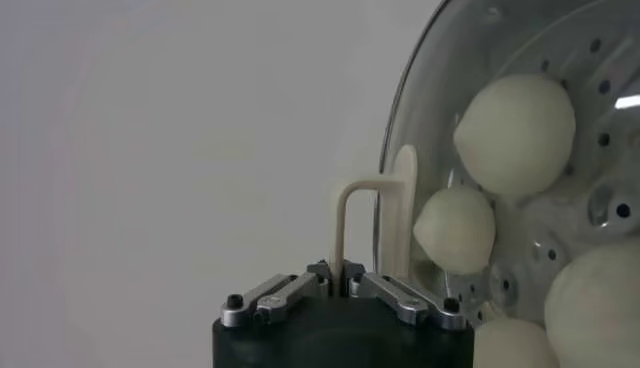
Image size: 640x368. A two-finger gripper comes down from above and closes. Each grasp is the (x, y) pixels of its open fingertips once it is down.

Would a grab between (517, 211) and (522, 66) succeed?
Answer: Yes

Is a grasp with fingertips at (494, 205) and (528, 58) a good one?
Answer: Yes

